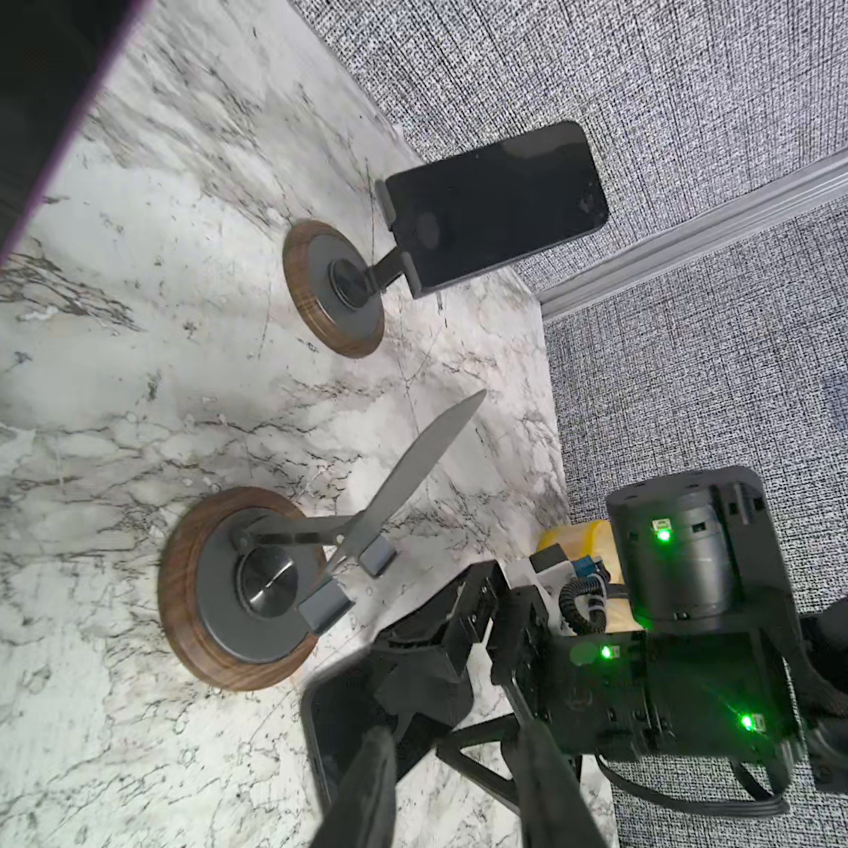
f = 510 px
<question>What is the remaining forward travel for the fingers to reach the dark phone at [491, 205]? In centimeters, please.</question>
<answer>29.6</answer>
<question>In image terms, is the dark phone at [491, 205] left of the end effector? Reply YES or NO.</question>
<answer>NO</answer>
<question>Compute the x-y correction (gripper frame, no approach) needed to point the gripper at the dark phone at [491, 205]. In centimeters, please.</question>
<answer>2.7 right / 7.8 up</answer>
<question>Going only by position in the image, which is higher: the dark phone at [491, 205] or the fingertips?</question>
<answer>the dark phone at [491, 205]</answer>
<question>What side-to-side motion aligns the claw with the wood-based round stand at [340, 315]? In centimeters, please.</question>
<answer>7.4 left</answer>
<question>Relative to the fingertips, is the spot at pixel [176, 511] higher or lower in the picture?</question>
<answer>higher</answer>
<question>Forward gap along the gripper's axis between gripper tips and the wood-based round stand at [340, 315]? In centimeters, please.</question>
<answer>28.7</answer>
